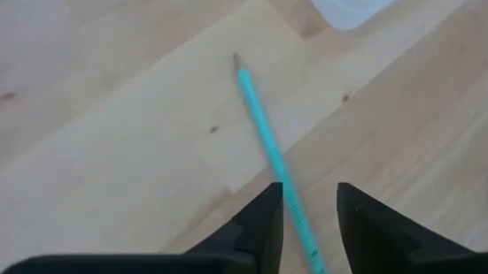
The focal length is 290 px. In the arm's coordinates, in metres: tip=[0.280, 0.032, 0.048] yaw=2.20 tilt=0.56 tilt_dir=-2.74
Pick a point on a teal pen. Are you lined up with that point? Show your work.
Teal pen: pixel (296, 206)
Spot straight below the gripper: (290, 198)
Error right in the picture ≈ 0.003 m
Error up in the picture ≈ -0.004 m
Picture right, in the arm's axes = (cos(yaw), sin(yaw)) = (cos(2.20), sin(2.20)) = (-0.589, 0.808)
Picture up, in the arm's axes = (-sin(yaw), cos(yaw)) = (-0.808, -0.589)
Move = error right × picture right + error up × picture up = 0.003 × (-0.589, 0.808) + (-0.004) × (-0.808, -0.589) = (0.001, 0.005) m
Target = tip + move = (0.280, 0.032) + (0.001, 0.005) = (0.281, 0.037) m
Distance to move = √(0.001² + 0.005²) = 0.005 m
Lined up (within 0.02 m)? 0.005 < 0.02, so yes
